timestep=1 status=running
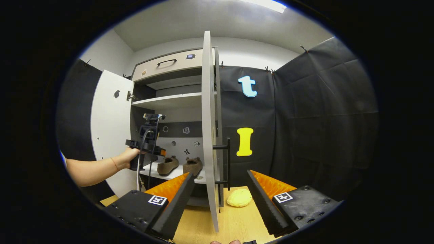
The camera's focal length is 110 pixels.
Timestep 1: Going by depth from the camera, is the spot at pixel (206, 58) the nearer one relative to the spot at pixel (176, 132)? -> Yes
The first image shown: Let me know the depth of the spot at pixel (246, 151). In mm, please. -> 1048 millimetres
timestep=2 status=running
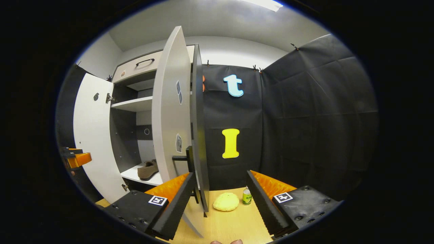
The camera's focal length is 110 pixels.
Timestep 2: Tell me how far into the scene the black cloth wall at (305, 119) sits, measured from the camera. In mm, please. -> 569 millimetres
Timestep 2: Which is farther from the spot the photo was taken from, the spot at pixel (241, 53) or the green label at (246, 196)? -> The spot at pixel (241, 53)
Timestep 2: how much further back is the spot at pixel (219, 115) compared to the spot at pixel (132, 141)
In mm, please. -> 424 millimetres
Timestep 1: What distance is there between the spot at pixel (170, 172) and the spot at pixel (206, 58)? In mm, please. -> 631 millimetres
